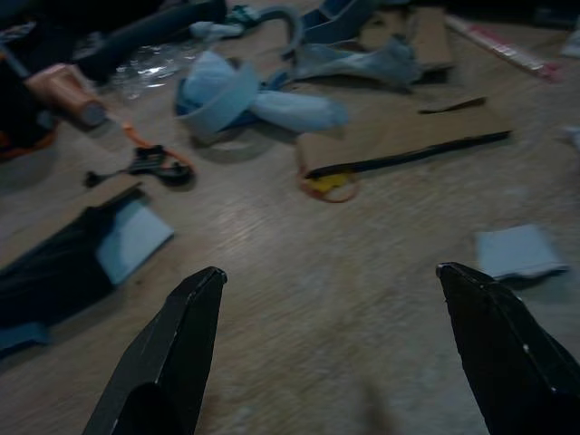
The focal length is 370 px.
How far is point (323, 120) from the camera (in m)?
0.283
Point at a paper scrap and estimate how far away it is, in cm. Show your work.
Pixel: (518, 251)
Edge pixels: (478, 262), (555, 248)
Apparent size = √((555 − 478)² + (262 − 248)²) = 78 px
Physical size ≈ 4.2 cm
Distance from the camera = focal length × physical size / apparent size = 370 × 4.2 / 78 = 19.9 cm
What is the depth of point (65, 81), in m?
0.407
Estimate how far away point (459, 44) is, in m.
0.342
